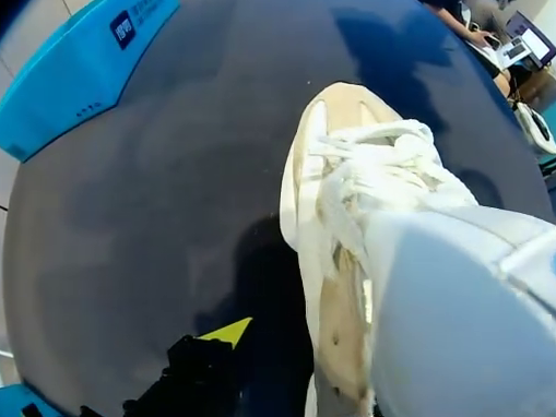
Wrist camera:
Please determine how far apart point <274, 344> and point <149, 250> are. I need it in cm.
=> ~12.4 cm.
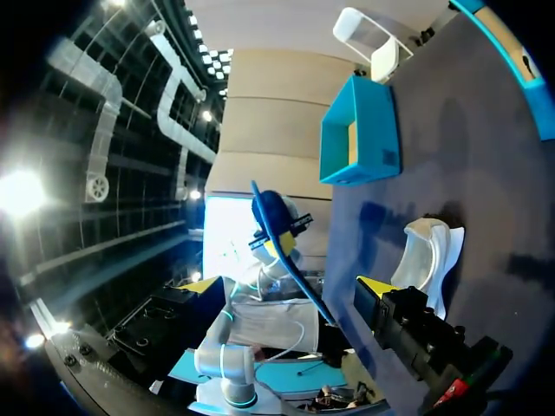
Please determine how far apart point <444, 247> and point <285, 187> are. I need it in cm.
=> ~192.4 cm.
